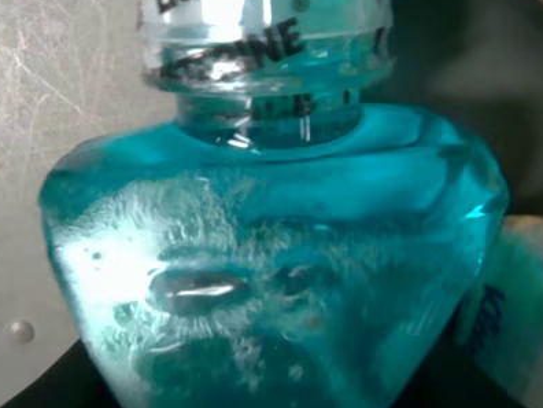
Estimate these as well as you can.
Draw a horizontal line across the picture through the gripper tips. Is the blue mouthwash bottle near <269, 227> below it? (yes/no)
No
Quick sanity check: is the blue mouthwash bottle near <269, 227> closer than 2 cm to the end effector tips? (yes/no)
No
